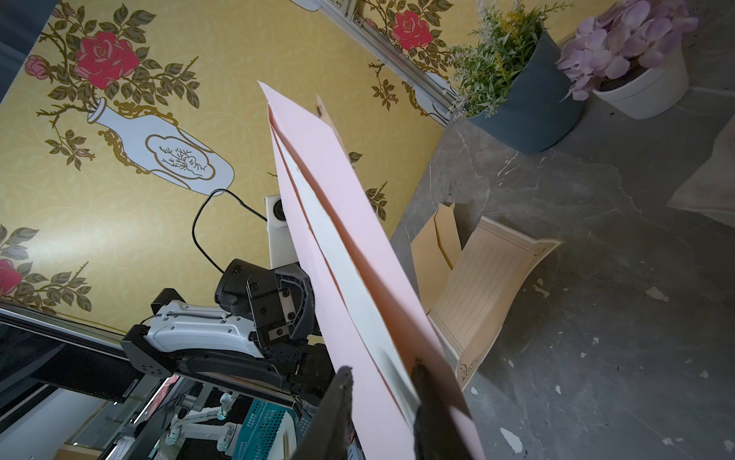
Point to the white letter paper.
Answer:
[357,287]

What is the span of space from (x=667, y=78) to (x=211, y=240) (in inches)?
34.32

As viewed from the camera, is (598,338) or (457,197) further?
(457,197)

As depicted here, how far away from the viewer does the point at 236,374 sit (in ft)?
1.49

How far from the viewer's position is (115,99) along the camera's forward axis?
1.956 feet

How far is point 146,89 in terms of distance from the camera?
2.003 feet

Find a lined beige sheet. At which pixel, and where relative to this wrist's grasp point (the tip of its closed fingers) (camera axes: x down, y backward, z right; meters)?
(489, 287), offset (0.023, -0.274, 0.162)

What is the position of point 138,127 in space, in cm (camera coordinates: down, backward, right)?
(-23.2, -61.7, -57.0)

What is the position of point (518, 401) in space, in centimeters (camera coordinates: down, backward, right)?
(16.5, -27.0, 14.9)

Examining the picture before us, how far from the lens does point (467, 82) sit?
354 millimetres

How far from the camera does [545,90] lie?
331 mm

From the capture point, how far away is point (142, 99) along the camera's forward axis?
2.004ft

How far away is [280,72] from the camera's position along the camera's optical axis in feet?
2.27

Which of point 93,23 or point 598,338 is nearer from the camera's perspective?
point 598,338

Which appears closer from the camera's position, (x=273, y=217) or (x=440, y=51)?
(x=273, y=217)

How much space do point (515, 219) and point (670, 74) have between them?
0.659ft

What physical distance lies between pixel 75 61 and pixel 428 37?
31.94 inches

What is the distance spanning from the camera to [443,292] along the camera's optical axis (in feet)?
1.45

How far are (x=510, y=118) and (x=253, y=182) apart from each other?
24.98 inches
